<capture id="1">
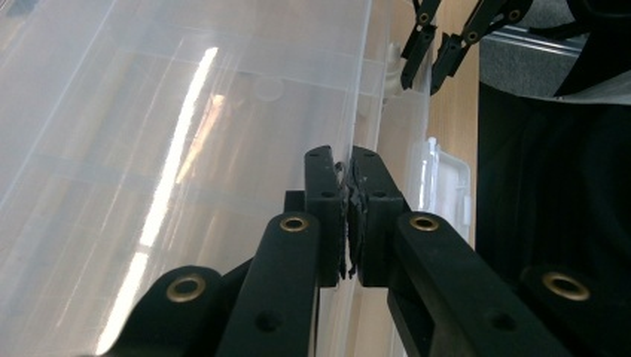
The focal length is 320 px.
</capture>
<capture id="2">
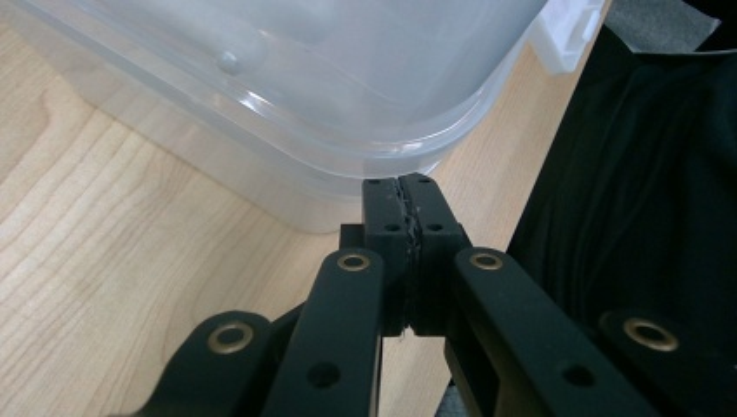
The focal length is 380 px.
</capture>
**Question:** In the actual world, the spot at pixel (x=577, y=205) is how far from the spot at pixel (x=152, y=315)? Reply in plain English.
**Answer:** About 10.6 inches.

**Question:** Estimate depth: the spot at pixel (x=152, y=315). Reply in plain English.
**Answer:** About 7.0 inches.

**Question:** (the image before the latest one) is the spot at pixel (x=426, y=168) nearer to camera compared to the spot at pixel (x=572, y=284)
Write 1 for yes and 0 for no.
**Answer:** 0

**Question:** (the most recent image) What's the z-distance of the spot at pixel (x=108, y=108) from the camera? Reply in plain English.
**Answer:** It's roughly 7.3 inches from the lens.

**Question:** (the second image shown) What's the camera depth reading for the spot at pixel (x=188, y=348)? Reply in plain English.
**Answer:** About 2.3 inches.

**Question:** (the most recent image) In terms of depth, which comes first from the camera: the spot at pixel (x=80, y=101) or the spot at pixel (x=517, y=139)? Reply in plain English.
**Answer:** the spot at pixel (x=80, y=101)

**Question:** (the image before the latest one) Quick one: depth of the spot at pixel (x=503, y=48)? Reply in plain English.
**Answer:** The depth is 44.3 inches.

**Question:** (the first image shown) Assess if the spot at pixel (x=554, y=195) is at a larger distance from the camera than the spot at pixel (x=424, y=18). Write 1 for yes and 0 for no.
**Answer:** 1

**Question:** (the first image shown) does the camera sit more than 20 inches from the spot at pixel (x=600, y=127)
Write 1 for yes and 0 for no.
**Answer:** 0

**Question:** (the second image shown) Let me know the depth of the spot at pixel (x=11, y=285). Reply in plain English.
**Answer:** The depth is 6.6 inches.

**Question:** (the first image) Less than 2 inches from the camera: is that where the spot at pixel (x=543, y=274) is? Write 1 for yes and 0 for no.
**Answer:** 0

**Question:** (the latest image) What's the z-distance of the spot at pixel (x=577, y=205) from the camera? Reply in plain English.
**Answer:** I'd say 10.4 inches.

